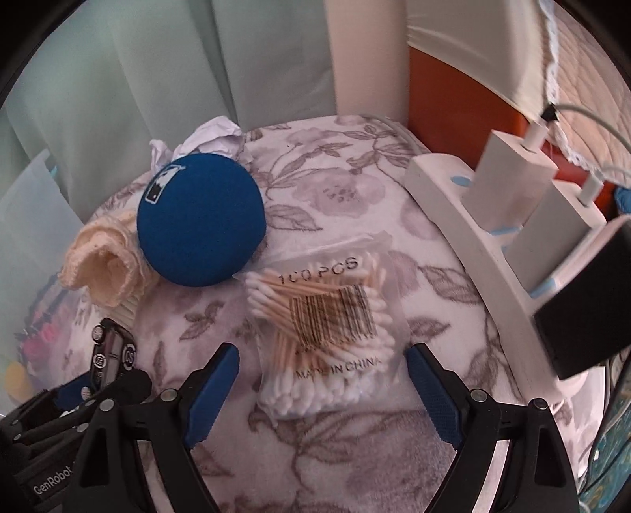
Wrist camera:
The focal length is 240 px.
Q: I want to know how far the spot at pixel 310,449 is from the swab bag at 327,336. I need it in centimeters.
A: 5.7 cm
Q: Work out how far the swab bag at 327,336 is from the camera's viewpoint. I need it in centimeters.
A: 9.4 cm
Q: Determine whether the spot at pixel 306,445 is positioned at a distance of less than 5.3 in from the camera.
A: Yes
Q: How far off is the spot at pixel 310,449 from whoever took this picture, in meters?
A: 0.091 m
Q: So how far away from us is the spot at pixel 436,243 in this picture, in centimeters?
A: 14.0 cm
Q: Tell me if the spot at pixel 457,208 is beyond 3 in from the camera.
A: Yes
